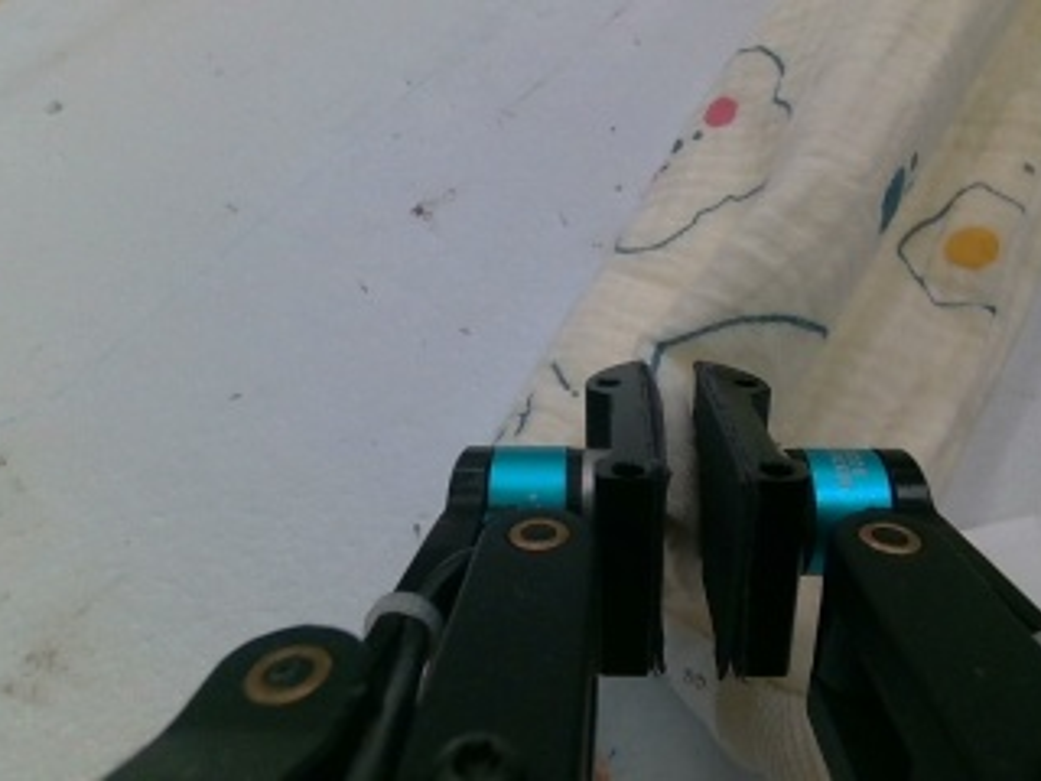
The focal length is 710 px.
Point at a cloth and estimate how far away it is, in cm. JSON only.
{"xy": [827, 255], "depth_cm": 12.2}
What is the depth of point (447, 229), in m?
0.180
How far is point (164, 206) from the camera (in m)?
0.201
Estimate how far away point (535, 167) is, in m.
0.188
